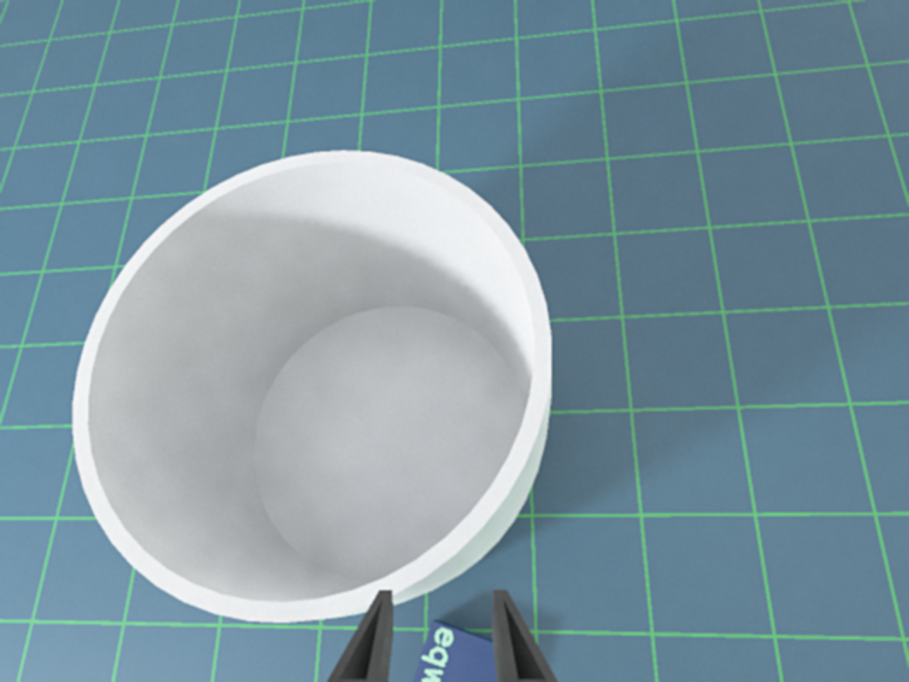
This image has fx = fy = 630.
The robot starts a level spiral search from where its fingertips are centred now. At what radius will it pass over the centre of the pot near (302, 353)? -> Approx. 7.1 centimetres
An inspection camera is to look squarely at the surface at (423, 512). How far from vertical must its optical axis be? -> Approx. 0 deg
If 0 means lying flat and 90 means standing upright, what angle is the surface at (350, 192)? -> Approx. 89 deg
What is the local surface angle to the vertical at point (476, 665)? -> Approx. 90 deg
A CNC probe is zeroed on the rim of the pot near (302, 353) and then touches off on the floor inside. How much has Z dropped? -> Approx. 8.6 centimetres
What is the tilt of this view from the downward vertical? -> Approx. 23 deg
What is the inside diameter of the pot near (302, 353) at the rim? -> Approx. 11.5 centimetres
